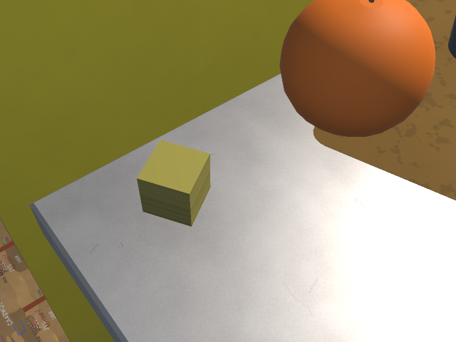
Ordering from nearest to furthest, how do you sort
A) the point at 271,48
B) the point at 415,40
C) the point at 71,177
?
the point at 415,40 → the point at 71,177 → the point at 271,48

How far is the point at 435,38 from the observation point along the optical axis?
0.340 metres

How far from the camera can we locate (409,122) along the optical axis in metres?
0.285

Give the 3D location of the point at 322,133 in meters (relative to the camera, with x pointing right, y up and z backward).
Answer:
(0.053, 0.021, -0.278)

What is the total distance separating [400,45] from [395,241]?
0.090 m

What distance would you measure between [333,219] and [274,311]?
56 mm

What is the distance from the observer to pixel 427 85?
242 mm

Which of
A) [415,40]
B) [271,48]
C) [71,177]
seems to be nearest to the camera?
[415,40]

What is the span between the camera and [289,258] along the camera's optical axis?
226 millimetres

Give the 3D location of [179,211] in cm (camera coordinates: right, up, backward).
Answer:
(-2.3, -1.9, -23.0)

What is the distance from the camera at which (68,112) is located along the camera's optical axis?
44.0 cm

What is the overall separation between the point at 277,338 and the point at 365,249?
61 millimetres

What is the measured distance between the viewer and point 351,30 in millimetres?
226

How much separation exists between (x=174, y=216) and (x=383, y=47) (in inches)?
4.83

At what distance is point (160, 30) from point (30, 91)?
127 millimetres

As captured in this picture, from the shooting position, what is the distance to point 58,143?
0.456 meters

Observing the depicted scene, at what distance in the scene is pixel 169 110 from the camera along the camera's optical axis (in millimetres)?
526

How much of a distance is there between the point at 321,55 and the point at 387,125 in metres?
0.050

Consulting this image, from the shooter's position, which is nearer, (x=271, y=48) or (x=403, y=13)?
(x=403, y=13)

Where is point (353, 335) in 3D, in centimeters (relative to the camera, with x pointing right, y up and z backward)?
(5.1, -6.7, -20.3)

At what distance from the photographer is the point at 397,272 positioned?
222 millimetres

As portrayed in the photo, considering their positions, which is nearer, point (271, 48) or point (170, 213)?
point (170, 213)
